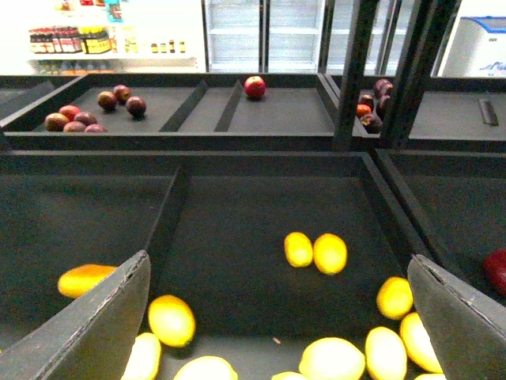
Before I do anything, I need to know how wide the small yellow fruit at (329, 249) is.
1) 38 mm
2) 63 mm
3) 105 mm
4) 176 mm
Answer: 2
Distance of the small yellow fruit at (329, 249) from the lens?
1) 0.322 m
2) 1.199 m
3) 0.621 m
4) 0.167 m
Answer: 3
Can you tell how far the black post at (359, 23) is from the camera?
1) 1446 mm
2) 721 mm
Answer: 2
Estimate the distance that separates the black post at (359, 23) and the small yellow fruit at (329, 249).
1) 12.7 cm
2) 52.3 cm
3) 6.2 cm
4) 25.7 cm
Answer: 2
